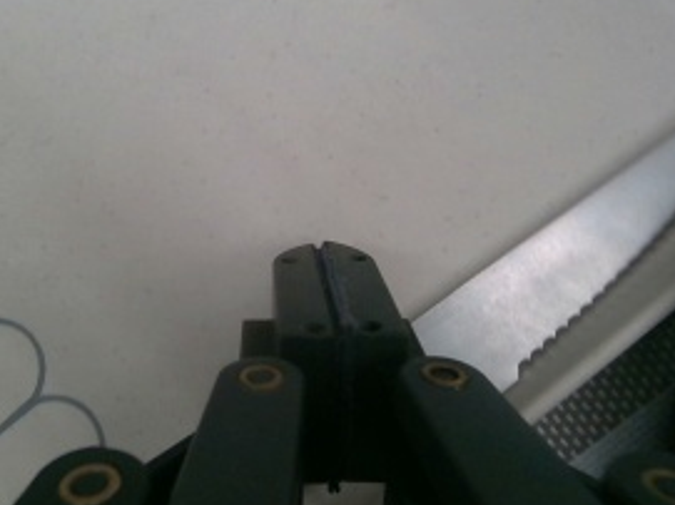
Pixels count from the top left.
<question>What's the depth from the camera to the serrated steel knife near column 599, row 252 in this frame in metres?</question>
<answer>0.115</answer>
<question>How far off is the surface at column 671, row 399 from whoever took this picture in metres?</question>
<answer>0.112</answer>
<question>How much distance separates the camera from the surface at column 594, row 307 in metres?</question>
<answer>0.112</answer>
